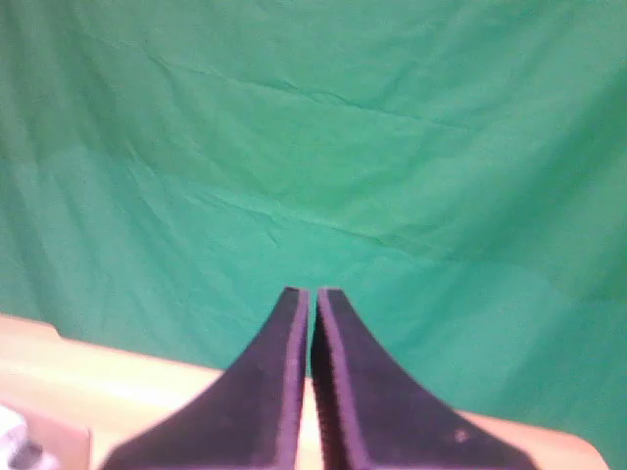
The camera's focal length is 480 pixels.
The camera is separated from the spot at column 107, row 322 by 1048 mm.
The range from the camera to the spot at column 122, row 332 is 1050 mm.
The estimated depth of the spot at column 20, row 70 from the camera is 888 mm.
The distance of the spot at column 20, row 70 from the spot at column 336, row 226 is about 652 mm.
